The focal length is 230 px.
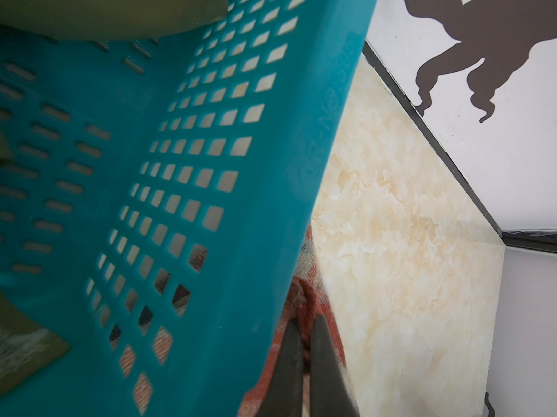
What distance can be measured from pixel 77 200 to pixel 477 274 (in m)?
0.613

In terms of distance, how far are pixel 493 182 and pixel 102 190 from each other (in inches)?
23.46

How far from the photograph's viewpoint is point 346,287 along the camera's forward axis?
0.230m

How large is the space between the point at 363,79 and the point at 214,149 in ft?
0.683

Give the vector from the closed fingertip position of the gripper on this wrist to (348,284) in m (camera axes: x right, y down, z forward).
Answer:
(0.062, 0.024, 0.136)

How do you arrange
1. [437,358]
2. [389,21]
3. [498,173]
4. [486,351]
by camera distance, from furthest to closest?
1. [486,351]
2. [498,173]
3. [437,358]
4. [389,21]

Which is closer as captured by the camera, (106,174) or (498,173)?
(106,174)

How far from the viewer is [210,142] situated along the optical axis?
3.27 inches

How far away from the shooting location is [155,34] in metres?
0.109

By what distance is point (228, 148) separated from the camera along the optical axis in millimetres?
74

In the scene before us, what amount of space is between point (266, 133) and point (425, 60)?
293 mm

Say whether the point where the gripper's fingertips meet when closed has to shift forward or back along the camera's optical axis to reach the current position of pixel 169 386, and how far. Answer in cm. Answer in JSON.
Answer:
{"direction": "back", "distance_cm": 4.0}

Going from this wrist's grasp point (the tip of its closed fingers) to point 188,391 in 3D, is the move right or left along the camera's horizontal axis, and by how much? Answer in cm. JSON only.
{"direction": "left", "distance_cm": 2.8}

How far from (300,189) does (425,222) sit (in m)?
0.322

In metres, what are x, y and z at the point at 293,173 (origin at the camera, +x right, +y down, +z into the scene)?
(0.004, -0.008, 0.060)

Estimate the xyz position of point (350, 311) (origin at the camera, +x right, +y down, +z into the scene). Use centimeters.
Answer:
(7.4, 9.8, 23.5)

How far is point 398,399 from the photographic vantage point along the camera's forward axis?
296 millimetres

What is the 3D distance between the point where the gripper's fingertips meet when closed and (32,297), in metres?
0.114

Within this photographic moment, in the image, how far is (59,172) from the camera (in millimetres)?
114

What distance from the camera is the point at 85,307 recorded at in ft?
0.339

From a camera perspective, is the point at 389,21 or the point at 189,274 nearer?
the point at 189,274

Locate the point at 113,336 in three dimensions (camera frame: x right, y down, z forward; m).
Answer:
(-0.053, 0.039, 0.084)

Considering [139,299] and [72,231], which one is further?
[72,231]

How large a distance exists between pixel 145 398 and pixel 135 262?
0.043 meters

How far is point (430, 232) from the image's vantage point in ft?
1.051

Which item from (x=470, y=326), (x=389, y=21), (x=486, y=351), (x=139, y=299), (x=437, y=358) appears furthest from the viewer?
(x=486, y=351)

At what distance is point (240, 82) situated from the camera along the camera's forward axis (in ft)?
0.272
